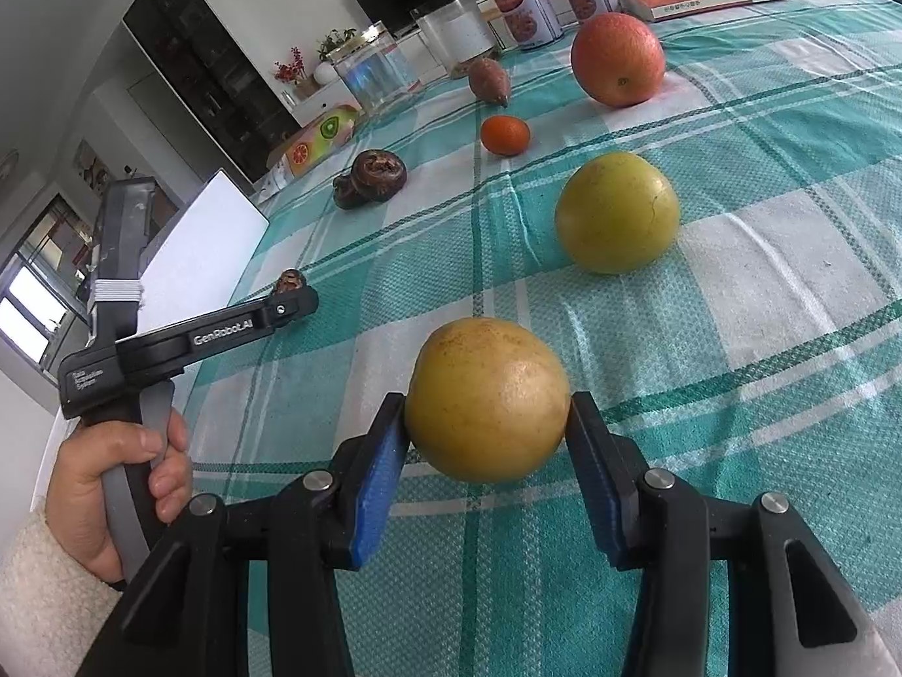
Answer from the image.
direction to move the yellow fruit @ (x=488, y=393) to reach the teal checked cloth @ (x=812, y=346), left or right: right
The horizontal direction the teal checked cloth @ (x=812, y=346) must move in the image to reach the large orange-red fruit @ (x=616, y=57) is left.
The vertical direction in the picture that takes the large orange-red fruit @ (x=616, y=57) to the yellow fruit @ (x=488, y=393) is down.
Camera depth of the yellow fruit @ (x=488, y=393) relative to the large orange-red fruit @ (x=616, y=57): closer.
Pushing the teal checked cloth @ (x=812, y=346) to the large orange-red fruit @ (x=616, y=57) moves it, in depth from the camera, farther
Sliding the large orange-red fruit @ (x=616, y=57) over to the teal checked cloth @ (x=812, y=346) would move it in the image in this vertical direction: down.
